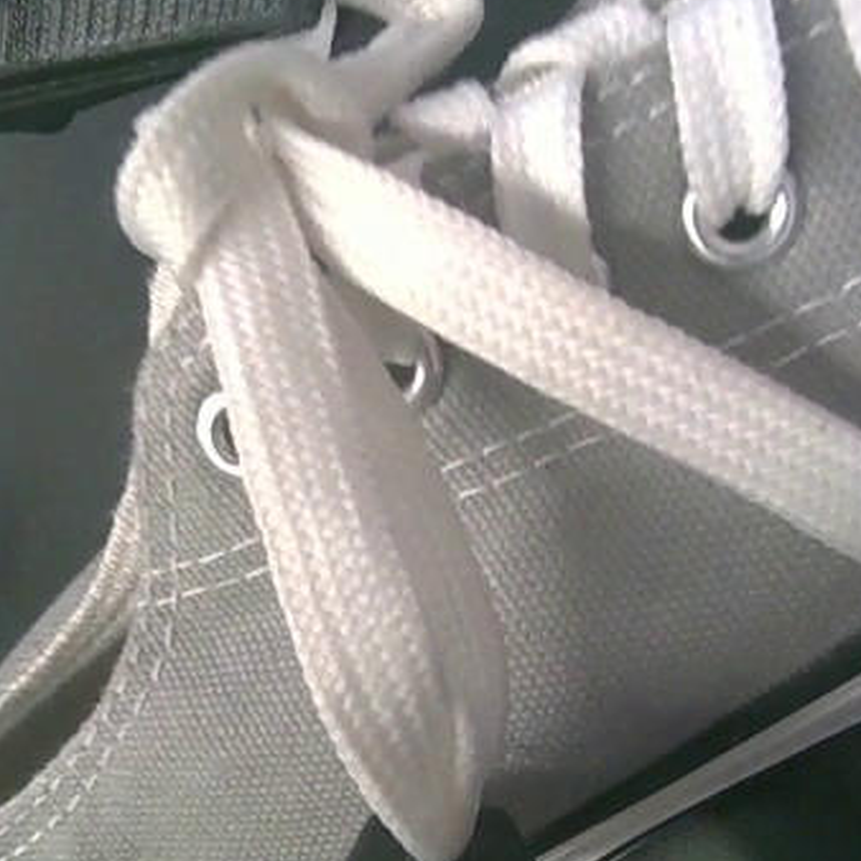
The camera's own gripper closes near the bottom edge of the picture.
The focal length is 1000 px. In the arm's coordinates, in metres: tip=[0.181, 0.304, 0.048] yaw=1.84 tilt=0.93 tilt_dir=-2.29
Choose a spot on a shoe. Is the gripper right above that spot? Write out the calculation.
Shoe: at (579, 393)
Spot straight below the gripper: (638, 844)
Offset right in the picture ~ 0.026 m (measured parallel to the ground, though from here the point appears left of the landing spot)
Offset up in the picture ~ 0.035 m
Picture right, in the arm's axes = (cos(yaw), sin(yaw)) = (cos(1.84), sin(1.84)) = (-0.266, 0.964)
Picture up, in the arm's axes = (-sin(yaw), cos(yaw)) = (-0.964, -0.266)
Move = offset right * picture right + offset up * picture up = 0.026 * (-0.266, 0.964) + 0.035 * (-0.964, -0.266) = (-0.041, 0.016) m
Target = tip + move = (0.181, 0.304) + (-0.041, 0.016) = (0.140, 0.320) m
Distance to move = sqrt((-0.041)**2 + 0.016**2) = 0.044 m
Lined up (within 0.02 m)? 0.044 >= 0.02, so no
